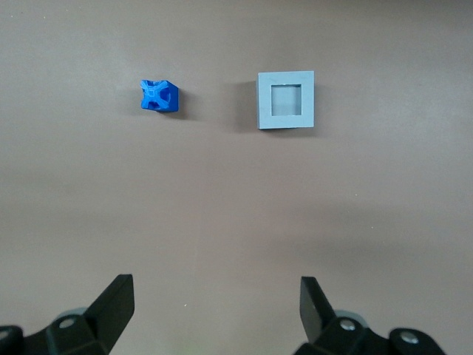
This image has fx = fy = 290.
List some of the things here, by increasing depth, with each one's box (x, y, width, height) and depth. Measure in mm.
light blue square box: [256, 71, 59, 58]; 478 mm
blue plastic cube: [140, 80, 39, 32]; 480 mm

